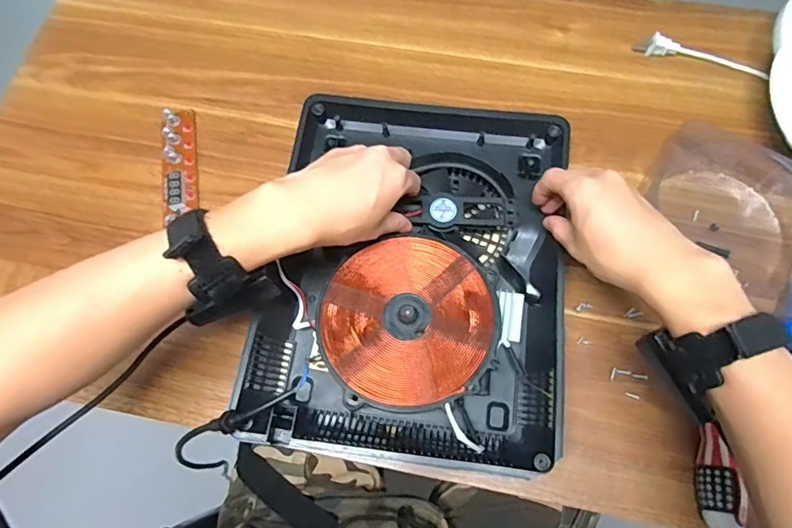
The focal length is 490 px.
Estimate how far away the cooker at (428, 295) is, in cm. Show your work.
Opposite edges: (399, 102), (399, 461)
Real span ≈ 34.3 cm
Span in the image = 461 - 102 = 359 px
Distance from the camera = focal length × real span / span in the image = 490 × 34.3 / 359 = 46.8 cm
